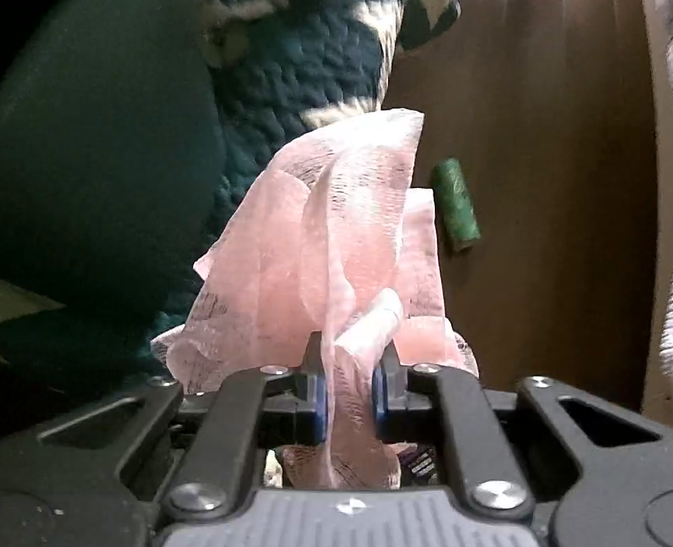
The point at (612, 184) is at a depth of 0.856 meters.
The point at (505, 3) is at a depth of 0.956 meters.
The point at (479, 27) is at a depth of 0.935 meters.
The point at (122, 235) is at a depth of 0.279 meters.
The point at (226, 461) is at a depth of 0.070 meters.
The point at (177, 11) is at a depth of 0.230 meters.
